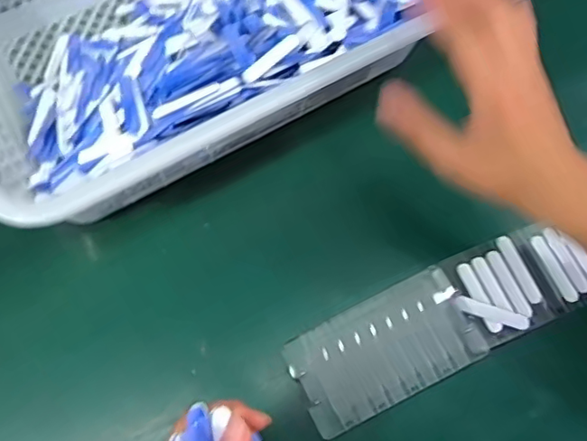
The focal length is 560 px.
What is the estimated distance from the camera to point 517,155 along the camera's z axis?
1.067 feet

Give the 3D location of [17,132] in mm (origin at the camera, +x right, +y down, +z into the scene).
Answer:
(-208, -66, 420)

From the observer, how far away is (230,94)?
1.287 feet

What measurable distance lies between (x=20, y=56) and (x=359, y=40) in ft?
0.929

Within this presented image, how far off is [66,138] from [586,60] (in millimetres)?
467

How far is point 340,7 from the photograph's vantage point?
1.361ft

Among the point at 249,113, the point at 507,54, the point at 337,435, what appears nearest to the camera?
the point at 507,54

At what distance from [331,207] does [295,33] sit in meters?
0.130

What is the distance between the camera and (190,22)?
0.418m

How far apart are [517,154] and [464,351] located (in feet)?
0.436

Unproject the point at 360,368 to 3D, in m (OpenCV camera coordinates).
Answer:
(0.044, 0.097, 0.368)

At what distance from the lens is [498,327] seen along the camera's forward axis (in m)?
0.382

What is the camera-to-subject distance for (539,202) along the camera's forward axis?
333 mm

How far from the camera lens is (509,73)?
0.316m

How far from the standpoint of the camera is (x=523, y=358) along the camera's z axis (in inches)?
15.13

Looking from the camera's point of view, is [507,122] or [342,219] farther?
[342,219]

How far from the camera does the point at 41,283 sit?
39.4 cm

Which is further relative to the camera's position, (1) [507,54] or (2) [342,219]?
(2) [342,219]

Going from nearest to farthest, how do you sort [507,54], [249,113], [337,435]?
[507,54] < [337,435] < [249,113]

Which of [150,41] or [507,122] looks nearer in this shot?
[507,122]

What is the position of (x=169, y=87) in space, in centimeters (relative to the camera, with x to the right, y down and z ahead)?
(-9.2, -9.8, 41.2)

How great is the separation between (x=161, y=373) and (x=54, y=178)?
15.3 cm

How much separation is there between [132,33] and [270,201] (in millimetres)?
181
